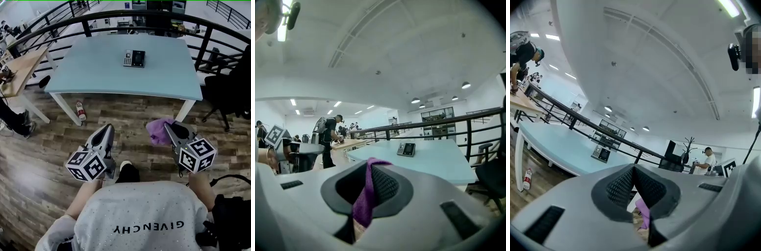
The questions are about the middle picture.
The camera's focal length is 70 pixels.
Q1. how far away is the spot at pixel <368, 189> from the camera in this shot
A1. 0.092 meters

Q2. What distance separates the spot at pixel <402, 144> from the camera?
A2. 0.692 meters

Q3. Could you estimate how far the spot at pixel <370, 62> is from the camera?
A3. 1.895 meters

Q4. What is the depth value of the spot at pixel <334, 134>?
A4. 1.488 meters

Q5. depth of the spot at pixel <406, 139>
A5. 1.176 meters

